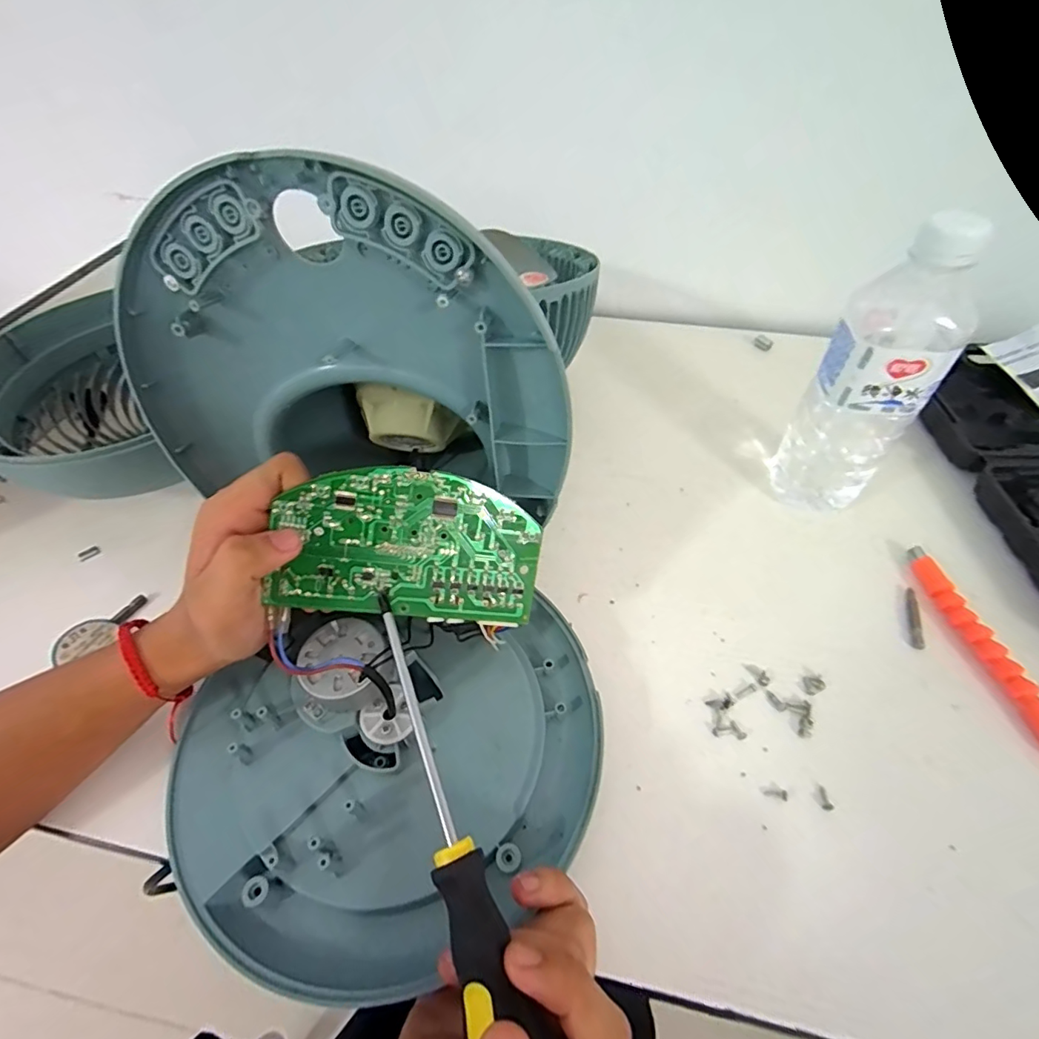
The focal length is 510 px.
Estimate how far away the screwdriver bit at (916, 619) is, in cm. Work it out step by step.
Edges: (909, 587), (919, 650)
Real size ≈ 4.5 cm
Size in pixels = sqrt((919 - 909)^2 + (650 - 587)^2) = 64 px
Distance from the camera = focal length * real size / size in pixels = 510 * 4.5 / 64 = 35.9 cm
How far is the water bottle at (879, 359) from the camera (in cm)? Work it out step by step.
Edges: (982, 216), (784, 501)
Real size ≈ 24.7 cm
Size in pixels = sqrt((982 - 784)^2 + (501 - 216)^2) = 347 px
Distance from the camera = focal length * real size / size in pixels = 510 * 24.7 / 347 = 36.3 cm
